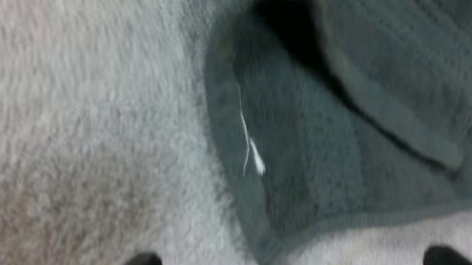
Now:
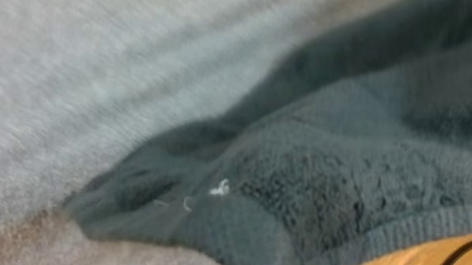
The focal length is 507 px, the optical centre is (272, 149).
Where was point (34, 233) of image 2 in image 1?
out of view
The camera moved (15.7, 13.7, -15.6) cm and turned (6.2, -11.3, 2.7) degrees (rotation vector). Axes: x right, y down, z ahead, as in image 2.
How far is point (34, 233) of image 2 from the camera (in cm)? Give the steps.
In image 1: out of view, so can't triangulate
Estimated depth ≈ 32.5 cm
